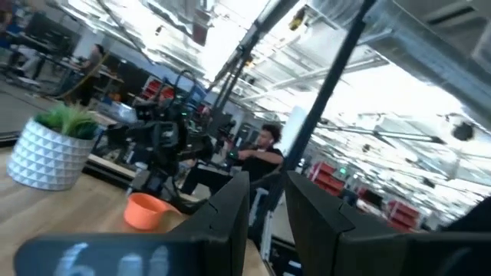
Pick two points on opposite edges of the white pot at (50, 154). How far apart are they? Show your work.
Physical size ≈ 12.5 cm
Opposite edges: (39, 188), (57, 132)
Size in pixels = sqrt((57 - 39)^2 + (188 - 132)^2) = 59 px
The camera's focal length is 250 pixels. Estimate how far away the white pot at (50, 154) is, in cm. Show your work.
Depth = focal length * physical size / size in pixels = 250 * 12.5 / 59 = 53.0 cm
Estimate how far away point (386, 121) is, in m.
4.454
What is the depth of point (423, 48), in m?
2.369
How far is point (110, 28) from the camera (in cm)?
462.9
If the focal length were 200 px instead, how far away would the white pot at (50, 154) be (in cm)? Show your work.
Depth = focal length * physical size / size in pixels = 200 * 12.5 / 59 = 42.4 cm
